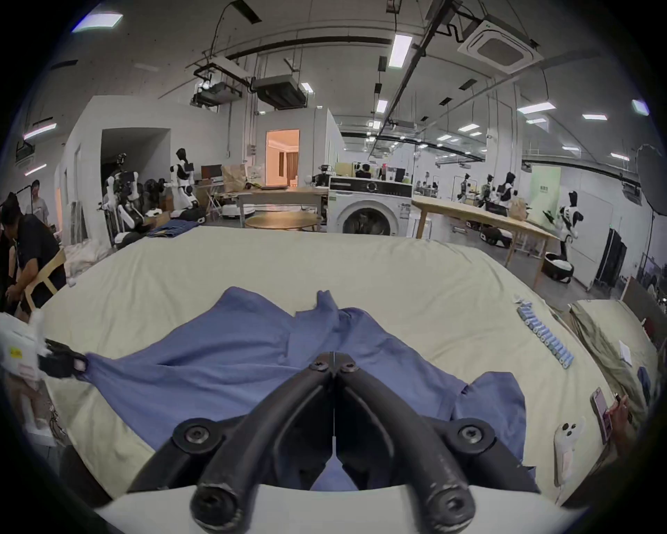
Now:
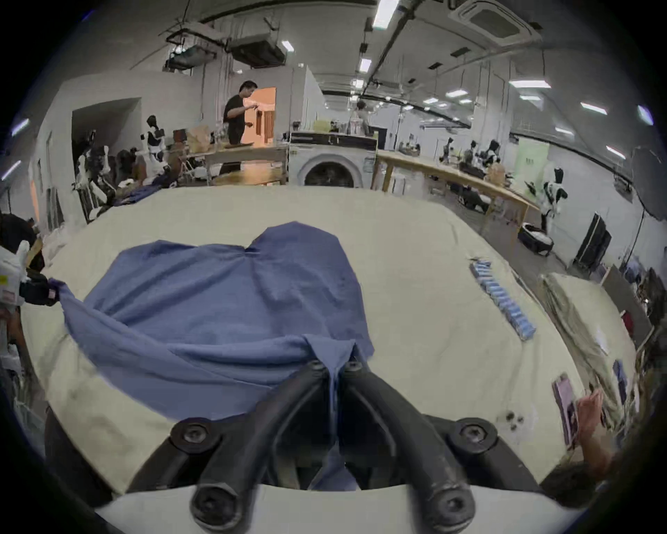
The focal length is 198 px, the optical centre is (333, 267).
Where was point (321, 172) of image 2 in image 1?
[356, 217]
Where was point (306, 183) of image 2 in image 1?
[344, 229]
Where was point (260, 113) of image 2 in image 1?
[282, 154]
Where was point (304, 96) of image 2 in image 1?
[326, 138]
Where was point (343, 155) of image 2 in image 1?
[380, 202]
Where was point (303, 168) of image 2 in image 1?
[341, 214]
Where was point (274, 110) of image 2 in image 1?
[297, 151]
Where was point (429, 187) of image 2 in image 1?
[450, 226]
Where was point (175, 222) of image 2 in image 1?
[228, 266]
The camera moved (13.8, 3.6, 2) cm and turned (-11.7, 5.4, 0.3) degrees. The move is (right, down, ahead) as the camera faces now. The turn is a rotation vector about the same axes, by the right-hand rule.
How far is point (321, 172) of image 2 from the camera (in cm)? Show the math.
In image 1: (356, 217)
Lens distortion: too large to triangulate
Depth by eye ≈ 127.2 cm
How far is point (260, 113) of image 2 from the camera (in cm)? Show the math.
In image 1: (282, 154)
Lens distortion: too large to triangulate
Depth by eye ≈ 464.3 cm
